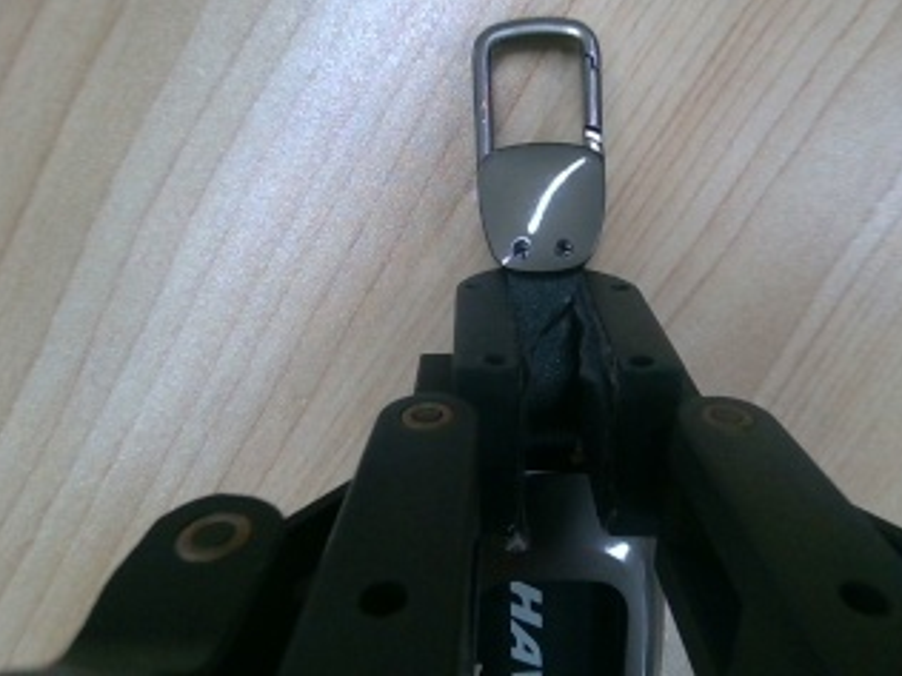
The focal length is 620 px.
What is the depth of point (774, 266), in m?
0.12
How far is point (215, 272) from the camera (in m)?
0.11
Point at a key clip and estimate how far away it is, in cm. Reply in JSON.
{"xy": [540, 198], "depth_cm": 9.1}
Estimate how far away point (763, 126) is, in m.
0.11
